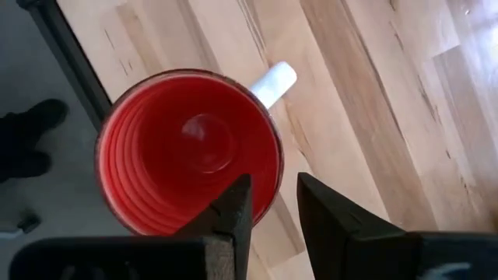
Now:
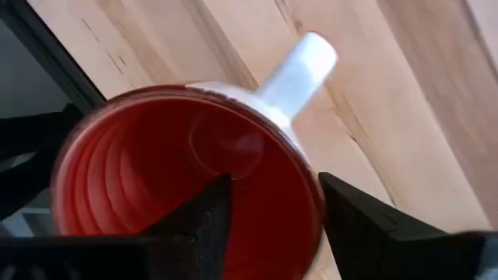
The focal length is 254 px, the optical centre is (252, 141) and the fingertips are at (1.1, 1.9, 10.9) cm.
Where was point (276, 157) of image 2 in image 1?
[252, 151]
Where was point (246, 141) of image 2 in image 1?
[225, 137]
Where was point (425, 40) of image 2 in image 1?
[352, 87]
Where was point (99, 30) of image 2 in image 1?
[117, 40]
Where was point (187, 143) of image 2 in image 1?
[180, 137]
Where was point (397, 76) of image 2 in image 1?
[334, 109]
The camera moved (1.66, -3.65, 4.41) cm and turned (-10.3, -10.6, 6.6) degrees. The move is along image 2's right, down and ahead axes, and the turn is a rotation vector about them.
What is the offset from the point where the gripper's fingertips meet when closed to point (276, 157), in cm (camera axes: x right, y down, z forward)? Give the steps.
In image 1: (252, 151)
Lens distortion: small
Corrected for the turn = (252, 151) rotated by (10.3, 10.6, -6.6) degrees = (298, 102)
Disparity in y = 102 - 157 = -55 px
Pixels from centre = 102 - 141 = -39 px
Depth = (focal length * move down - pixels from centre * move ahead) / disparity = (254 * (-3.65) - (-39) * 4.41) / (-55) = (-927.1 - (-171.99)) / (-55) = -755.11 / (-55) = 13.7 cm
Right of the camera = (x - centre x) * depth / focal length = (276 - 252) * 13.7 / 254 = 1.3 cm
Down from the camera = (y - centre y) * depth / focal length = (157 - 141) * 13.7 / 254 = 0.9 cm
From the fingertips = (right, down, depth) - fingertips = (1.3, 0.9, 13.7) - (1.1, 1.9, 10.9) = (0.2, -1.0, 2.8) cm
Would closing now pinch that exact spot? no
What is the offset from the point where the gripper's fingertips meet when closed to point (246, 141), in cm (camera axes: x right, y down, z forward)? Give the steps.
In image 1: (225, 137)
Lens distortion: small
Corrected for the turn = (225, 137) rotated by (10.3, 10.6, -6.6) degrees = (269, 91)
Disparity in y = 91 - 141 = -50 px
Pixels from centre = 91 - 141 = -50 px
Depth = (focal length * move down - pixels from centre * move ahead) / disparity = (254 * (-3.65) - (-50) * 4.41) / (-50) = (-927.1 - (-220.5)) / (-50) = -706.6 / (-50) = 14.1 cm
Right of the camera = (x - centre x) * depth / focal length = (246 - 252) * 14.1 / 254 = -0.3 cm
Down from the camera = (y - centre y) * depth / focal length = (141 - 141) * 14.1 / 254 = 0.0 cm
From the fingertips = (right, down, depth) - fingertips = (-0.3, 0.0, 14.1) - (1.1, 1.9, 10.9) = (-1.4, -1.9, 3.2) cm
Would closing now pinch that exact spot? no
